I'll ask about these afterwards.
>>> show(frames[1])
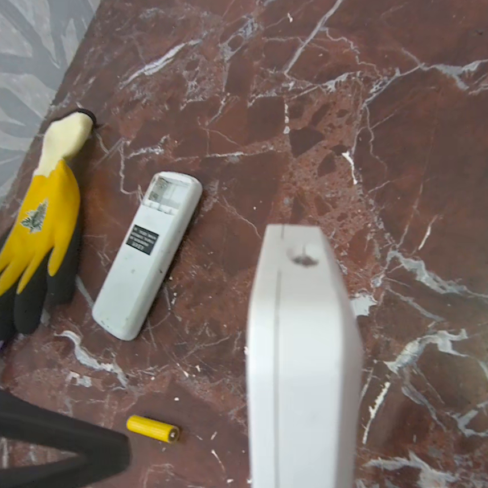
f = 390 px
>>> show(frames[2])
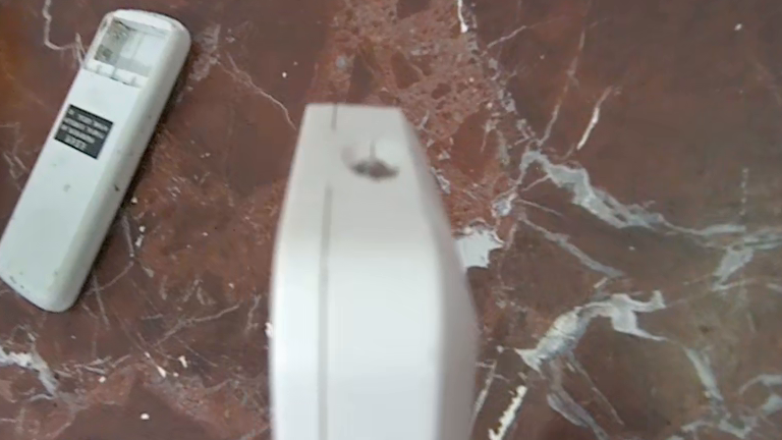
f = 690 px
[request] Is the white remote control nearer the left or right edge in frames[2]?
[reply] Left
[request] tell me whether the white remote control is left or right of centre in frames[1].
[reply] Left
